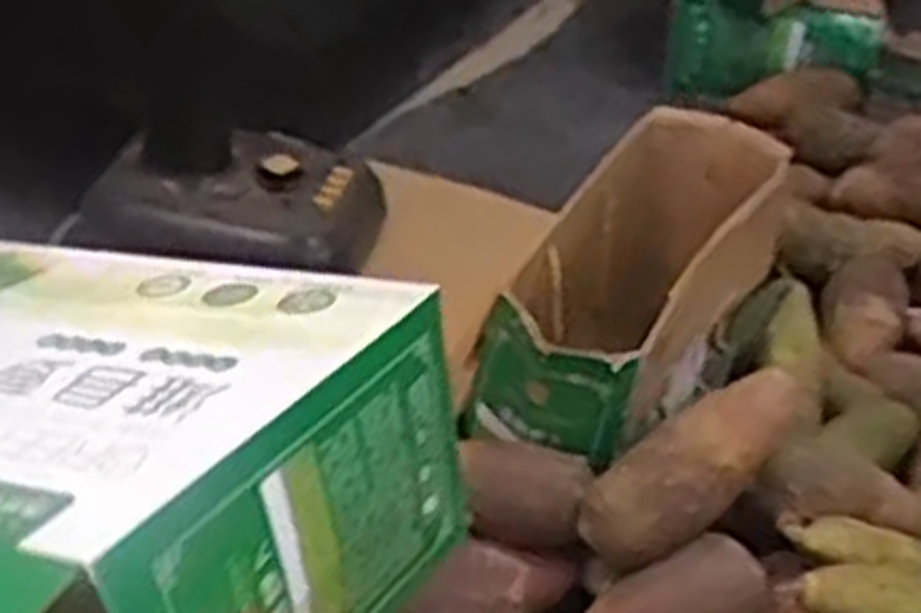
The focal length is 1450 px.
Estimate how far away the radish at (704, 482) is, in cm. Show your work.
Edge pixels: (590, 549), (799, 380)
True size ≈ 18.3 cm
Size in pixels = √((799 − 590)² + (549 − 380)²) = 269 px
Distance = focal length × true size ÷ size in pixels = 1450 × 18.3 ÷ 269 = 98.6 cm
